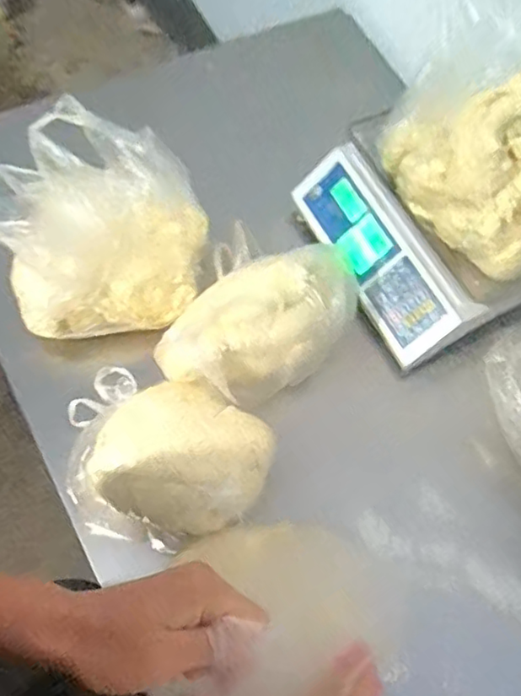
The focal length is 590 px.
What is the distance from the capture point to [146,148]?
0.783m

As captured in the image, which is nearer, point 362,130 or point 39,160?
point 39,160

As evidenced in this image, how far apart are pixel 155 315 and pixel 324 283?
9.19 inches

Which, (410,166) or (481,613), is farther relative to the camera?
(410,166)

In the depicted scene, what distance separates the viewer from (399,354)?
831 millimetres

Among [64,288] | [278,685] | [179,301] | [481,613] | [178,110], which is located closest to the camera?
[278,685]

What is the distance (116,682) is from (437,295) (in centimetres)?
65.0

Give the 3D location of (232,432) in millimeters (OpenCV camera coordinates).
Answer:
(-32, 103, 695)

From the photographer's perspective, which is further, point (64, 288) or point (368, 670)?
point (64, 288)

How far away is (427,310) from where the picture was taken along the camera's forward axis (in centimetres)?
81.9

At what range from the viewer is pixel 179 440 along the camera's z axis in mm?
665

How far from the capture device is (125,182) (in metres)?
0.798

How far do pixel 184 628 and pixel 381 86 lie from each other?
3.780 feet

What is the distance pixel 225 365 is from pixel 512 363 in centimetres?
40.1

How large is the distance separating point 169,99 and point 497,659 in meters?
1.125

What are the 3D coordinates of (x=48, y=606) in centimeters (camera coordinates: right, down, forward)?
(-12.4, 15.2, 33.4)

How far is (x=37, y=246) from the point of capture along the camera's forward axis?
2.423ft

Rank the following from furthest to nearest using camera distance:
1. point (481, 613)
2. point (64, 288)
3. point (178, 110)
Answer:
point (178, 110) > point (64, 288) > point (481, 613)

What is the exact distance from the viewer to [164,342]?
74.0 centimetres

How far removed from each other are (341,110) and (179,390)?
0.761 metres

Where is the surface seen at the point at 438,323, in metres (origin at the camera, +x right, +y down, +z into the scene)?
(0.243, -0.029, 0.808)

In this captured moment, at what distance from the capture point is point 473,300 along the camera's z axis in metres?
0.794

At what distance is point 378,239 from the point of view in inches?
34.56
